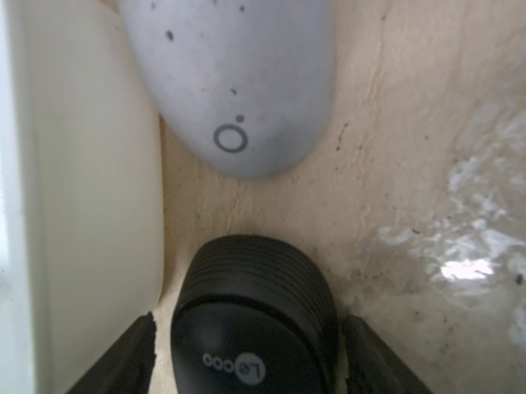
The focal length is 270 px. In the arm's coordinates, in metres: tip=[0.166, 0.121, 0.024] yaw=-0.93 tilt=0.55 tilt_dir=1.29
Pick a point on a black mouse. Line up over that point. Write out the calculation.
Black mouse: pixel (253, 363)
Spot straight below the gripper: (250, 334)
Offset right in the picture ≈ 0.005 m
Offset up in the picture ≈ -0.002 m
Picture right, in the arm's axes = (cos(yaw), sin(yaw)) = (cos(-0.93), sin(-0.93)) = (0.598, -0.802)
Picture up, in the arm's axes = (-sin(yaw), cos(yaw)) = (0.802, 0.598)
Move = offset right × picture right + offset up × picture up = 0.005 × (0.598, -0.802) + (-0.002) × (0.802, 0.598) = (0.001, -0.005) m
Goal = tip + move = (0.166, 0.121) + (0.001, -0.005) = (0.167, 0.116) m
Distance to move = √(0.001² + (-0.005)²) = 0.005 m
Lined up before the move (within 0.02 m)? 0.005 < 0.02, so yes
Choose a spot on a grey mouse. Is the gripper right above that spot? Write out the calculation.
Grey mouse: pixel (228, 71)
Spot straight below the gripper: (250, 334)
Offset right in the picture ≈ 0.001 m
Offset up in the picture ≈ 0.079 m
Picture right, in the arm's axes = (cos(yaw), sin(yaw)) = (cos(-0.93), sin(-0.93)) = (0.598, -0.802)
Picture up, in the arm's axes = (-sin(yaw), cos(yaw)) = (0.802, 0.598)
Move = offset right × picture right + offset up × picture up = 0.001 × (0.598, -0.802) + 0.079 × (0.802, 0.598) = (0.064, 0.046) m
Goal = tip + move = (0.166, 0.121) + (0.064, 0.046) = (0.230, 0.167) m
Distance to move = √(0.064² + 0.046²) = 0.079 m
Lined up (within 0.02 m)? 0.079 ≥ 0.02, so no
